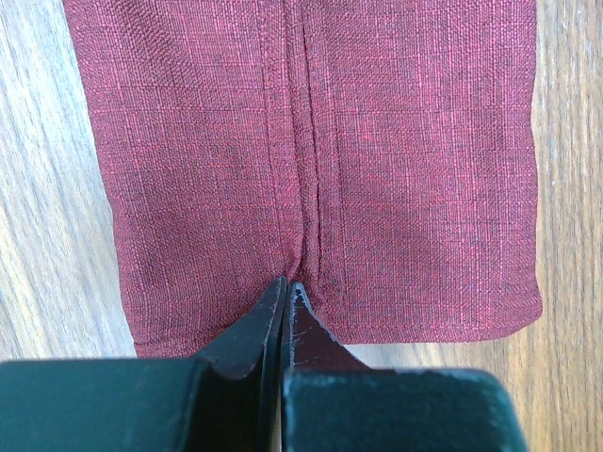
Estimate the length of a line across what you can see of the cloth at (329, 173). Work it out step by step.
True span ≈ 16.1 cm
Edge pixels: (103, 178), (535, 169)
Span in the image = √((535 - 103)² + (178 - 169)²) = 432 px
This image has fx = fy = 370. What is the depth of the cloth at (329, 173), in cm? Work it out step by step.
Depth = focal length × true span / span in the image = 370 × 16.1 / 432 = 13.8 cm
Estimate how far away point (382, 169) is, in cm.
14.2
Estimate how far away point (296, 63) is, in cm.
13.0
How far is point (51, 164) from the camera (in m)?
0.138
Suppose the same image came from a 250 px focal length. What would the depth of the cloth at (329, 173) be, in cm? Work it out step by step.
Depth = focal length × true span / span in the image = 250 × 16.1 / 432 = 9.3 cm
